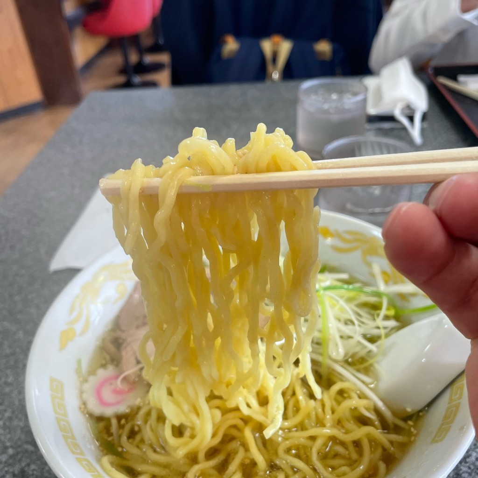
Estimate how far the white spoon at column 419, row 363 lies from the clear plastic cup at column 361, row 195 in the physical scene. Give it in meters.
approx. 0.178 metres
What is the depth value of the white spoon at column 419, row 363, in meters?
approx. 0.373 metres
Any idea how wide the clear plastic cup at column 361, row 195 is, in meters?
approx. 0.073 metres
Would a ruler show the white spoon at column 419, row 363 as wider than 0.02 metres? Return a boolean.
true
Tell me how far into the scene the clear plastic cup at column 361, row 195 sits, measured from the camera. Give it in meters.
approx. 0.514 metres
